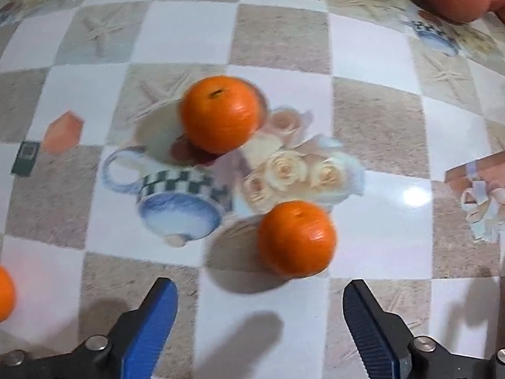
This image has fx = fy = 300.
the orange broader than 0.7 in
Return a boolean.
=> true
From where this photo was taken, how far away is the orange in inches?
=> 4.9 in
